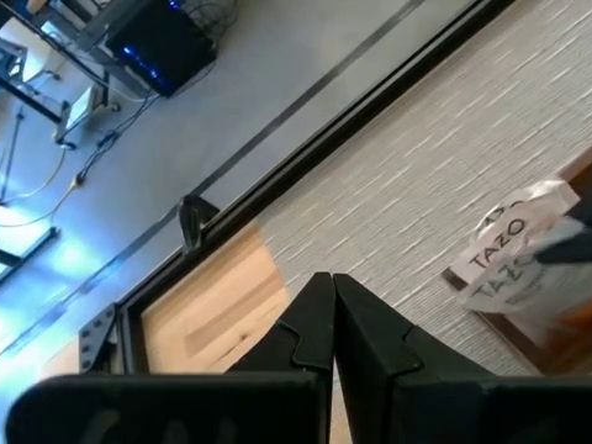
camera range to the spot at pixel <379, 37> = 1802 mm.
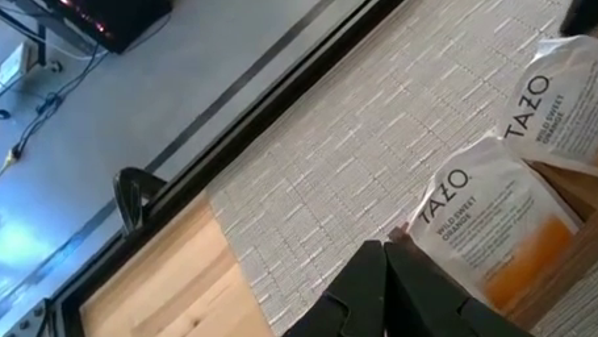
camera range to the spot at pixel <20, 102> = 3117 mm.
